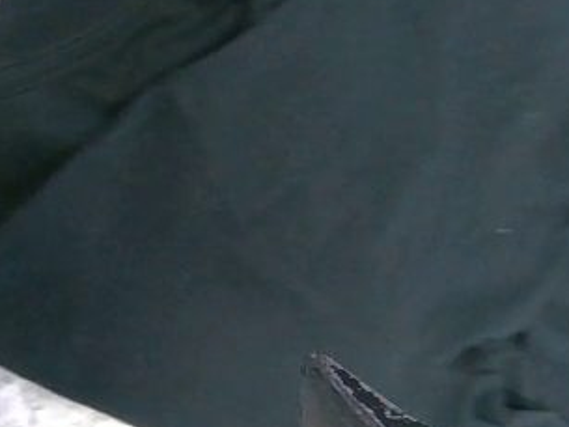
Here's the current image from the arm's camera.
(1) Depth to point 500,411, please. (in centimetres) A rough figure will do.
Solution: 39 cm
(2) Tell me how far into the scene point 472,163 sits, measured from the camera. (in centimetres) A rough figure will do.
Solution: 33 cm
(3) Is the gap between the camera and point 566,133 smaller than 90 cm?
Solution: yes
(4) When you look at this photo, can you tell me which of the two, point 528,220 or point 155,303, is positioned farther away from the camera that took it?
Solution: point 528,220
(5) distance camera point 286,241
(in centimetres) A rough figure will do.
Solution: 26 cm
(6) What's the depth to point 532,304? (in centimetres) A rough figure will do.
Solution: 38 cm
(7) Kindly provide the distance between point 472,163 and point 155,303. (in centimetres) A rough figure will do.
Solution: 16 cm
